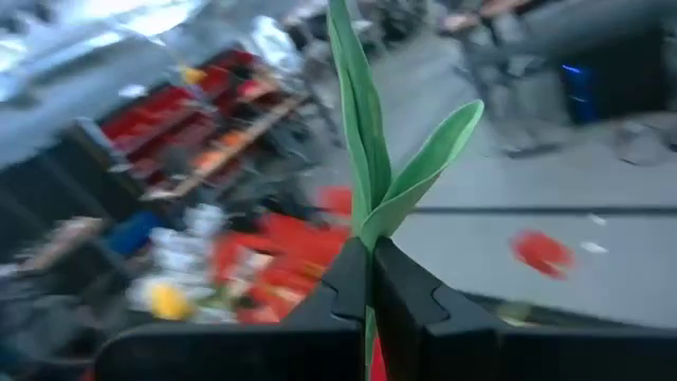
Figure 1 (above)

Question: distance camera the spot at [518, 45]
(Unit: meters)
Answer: That's 2.28 meters.

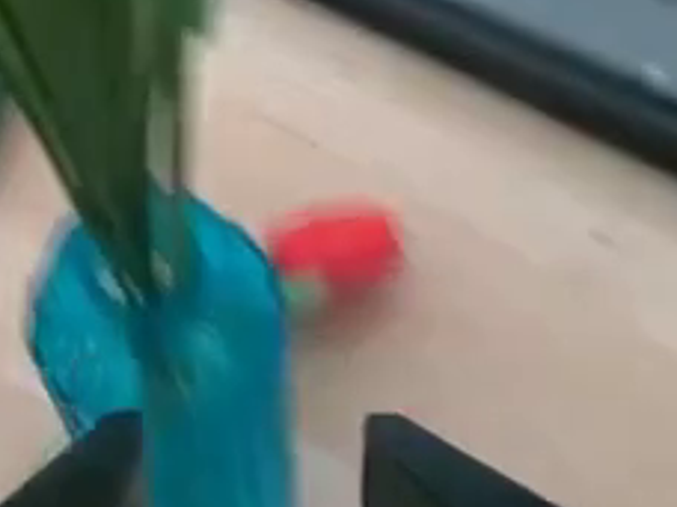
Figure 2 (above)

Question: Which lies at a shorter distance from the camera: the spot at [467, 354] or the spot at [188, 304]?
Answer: Pretty sure it's the spot at [188, 304].

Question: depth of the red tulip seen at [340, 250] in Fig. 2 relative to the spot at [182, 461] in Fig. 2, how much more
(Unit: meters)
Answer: Around 0.10 meters deeper.

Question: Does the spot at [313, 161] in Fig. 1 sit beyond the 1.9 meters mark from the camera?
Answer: yes

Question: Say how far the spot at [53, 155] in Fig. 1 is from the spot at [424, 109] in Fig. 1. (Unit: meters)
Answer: ~3.64 meters

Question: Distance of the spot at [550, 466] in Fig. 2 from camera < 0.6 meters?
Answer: yes

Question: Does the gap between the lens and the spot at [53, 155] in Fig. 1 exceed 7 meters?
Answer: no

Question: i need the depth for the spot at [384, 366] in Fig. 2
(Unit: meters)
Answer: Close to 0.31 meters.

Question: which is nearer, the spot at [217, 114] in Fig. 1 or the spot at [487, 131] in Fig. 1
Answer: The spot at [487, 131] in Fig. 1 sits closer.

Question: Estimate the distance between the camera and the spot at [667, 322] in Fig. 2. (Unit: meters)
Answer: Depth: 0.33 meters.

